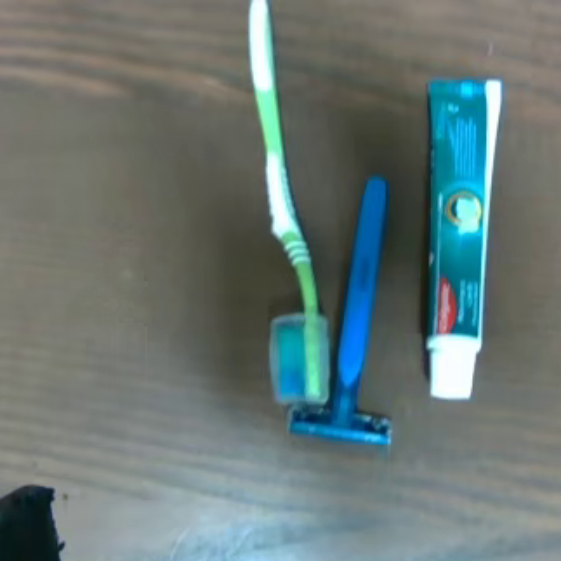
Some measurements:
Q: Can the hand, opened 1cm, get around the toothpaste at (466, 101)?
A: No.
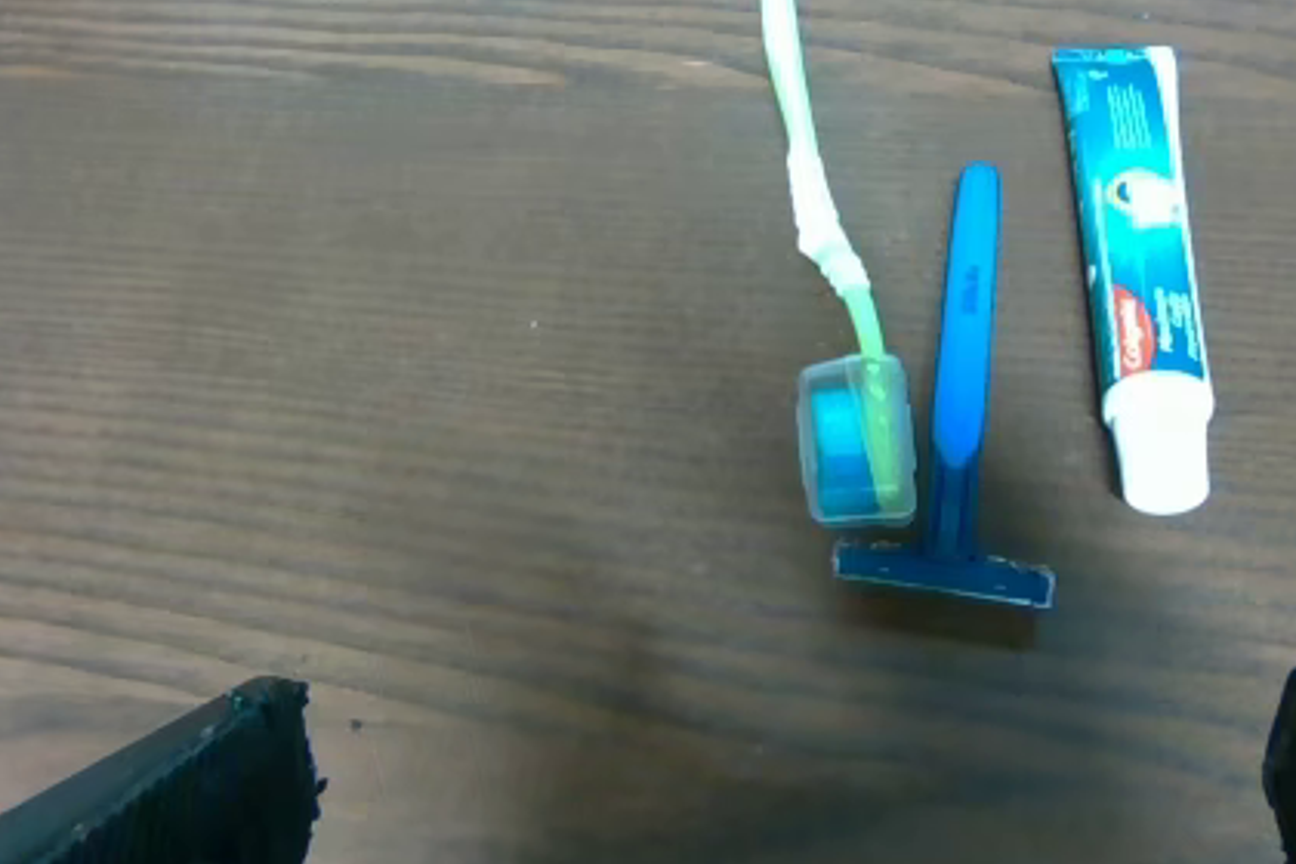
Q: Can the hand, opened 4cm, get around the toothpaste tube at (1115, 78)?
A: Yes.
